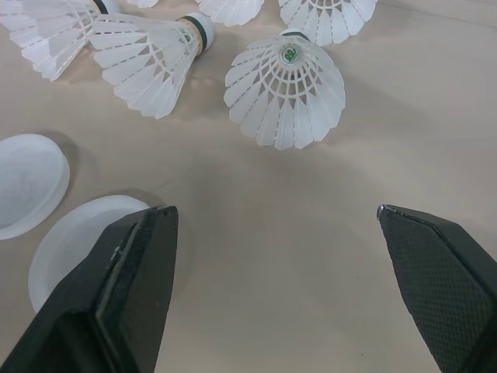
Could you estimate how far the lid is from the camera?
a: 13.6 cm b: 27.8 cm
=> a
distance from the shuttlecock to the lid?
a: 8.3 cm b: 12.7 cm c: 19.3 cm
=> b
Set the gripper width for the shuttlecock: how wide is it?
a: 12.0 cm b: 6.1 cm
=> b
